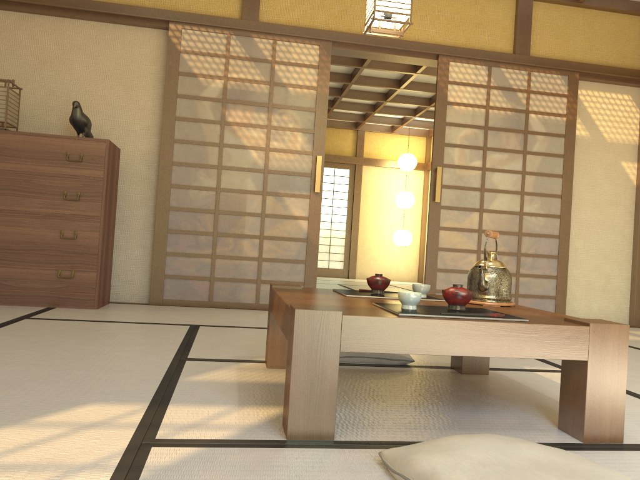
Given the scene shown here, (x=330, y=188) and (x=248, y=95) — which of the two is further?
(x=330, y=188)

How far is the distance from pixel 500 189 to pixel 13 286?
3897 mm

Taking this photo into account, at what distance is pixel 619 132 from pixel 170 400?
194 inches

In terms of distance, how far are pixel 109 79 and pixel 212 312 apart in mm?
2054

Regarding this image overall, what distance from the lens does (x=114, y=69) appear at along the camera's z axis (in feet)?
14.6

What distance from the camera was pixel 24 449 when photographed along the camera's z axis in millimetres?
1302

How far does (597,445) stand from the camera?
161 cm

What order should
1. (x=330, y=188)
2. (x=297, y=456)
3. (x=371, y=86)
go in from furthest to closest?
(x=330, y=188)
(x=371, y=86)
(x=297, y=456)

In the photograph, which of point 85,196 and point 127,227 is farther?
point 127,227

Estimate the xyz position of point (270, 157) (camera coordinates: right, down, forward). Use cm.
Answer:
(-41, -68, 454)

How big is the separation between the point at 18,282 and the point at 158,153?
143cm

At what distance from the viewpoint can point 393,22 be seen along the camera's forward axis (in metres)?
3.31

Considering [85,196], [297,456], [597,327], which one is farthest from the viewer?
[85,196]

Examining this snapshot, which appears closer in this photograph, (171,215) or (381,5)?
(381,5)

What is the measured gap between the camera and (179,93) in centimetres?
443

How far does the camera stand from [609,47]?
5.14m

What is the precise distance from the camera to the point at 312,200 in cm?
458

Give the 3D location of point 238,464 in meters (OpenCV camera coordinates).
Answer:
(-0.19, 0.52, 1.29)

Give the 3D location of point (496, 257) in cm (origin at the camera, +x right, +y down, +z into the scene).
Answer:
(73, 7, 231)

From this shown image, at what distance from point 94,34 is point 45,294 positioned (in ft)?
6.93

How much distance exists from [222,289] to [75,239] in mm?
1174

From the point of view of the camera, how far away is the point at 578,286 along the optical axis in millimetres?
5069

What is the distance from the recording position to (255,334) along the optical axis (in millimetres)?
3233
